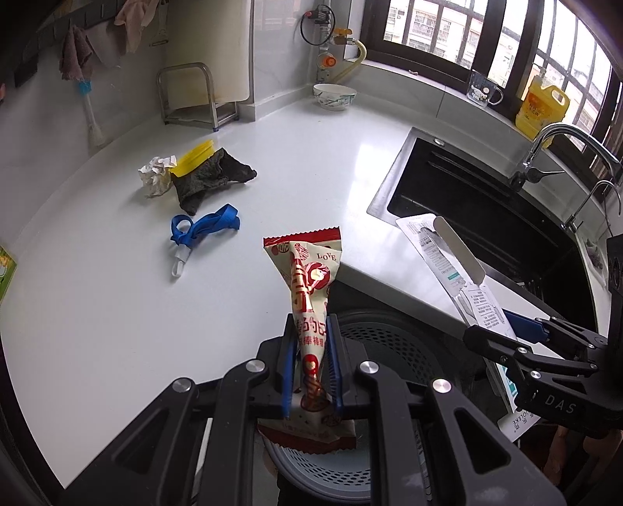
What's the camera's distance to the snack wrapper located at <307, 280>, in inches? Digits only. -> 4.6
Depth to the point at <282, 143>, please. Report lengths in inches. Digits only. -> 16.2
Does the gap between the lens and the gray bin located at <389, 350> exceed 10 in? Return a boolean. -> True
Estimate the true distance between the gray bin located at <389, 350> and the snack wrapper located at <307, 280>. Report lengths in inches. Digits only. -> 12.3
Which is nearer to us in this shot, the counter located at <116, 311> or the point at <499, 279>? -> counter located at <116, 311>
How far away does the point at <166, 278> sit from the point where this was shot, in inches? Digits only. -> 9.2
